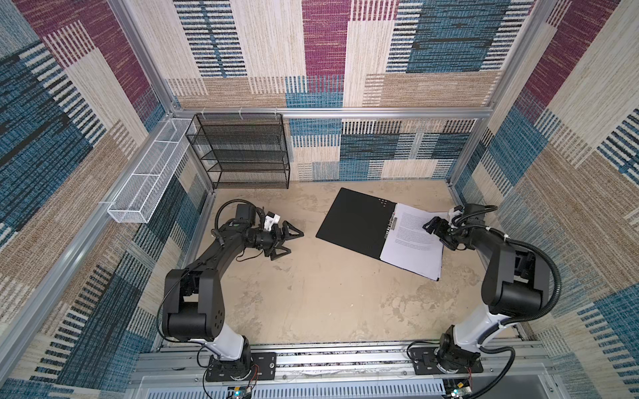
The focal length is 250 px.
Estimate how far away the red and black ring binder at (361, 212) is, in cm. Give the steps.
Real span: about 28.6 cm
Edges: (330, 202), (392, 221)
Span in pixels = sqrt((392 - 330)^2 + (221 - 202)^2) = 65 px
Distance = focal length * real span / span in pixels = 250 * 28.6 / 65 = 110.0 cm
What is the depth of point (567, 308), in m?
0.69
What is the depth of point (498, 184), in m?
0.95
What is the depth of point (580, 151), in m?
0.64
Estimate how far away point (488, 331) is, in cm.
56.2
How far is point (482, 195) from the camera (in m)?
1.06
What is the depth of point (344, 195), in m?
1.19
